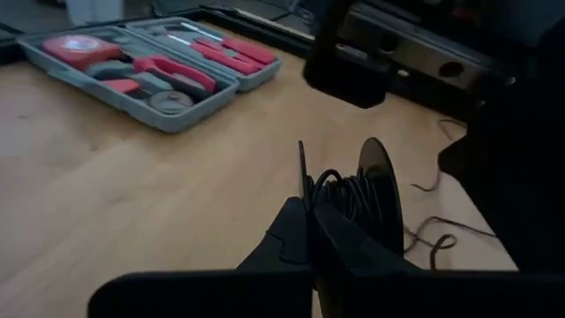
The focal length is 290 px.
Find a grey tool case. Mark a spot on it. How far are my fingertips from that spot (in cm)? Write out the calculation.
Where the fingertips would meet: pixel (310, 211), depth ≈ 11.0 cm
Grey tool case: pixel (138, 47), depth ≈ 35.5 cm
Forward = object depth − fingertip depth = 35.5 − 11.0 = 24.5 cm
Right of the fingertips ≈ -19.3 cm
Down from the fingertips ≈ -16.2 cm
Straight-line distance = √(forward² + right² + down²) = √(24.5² + (-19.3)² + (-16.2)²) = 35.1 cm
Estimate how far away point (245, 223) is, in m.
0.22
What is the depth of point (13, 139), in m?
0.22
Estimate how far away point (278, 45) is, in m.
0.55
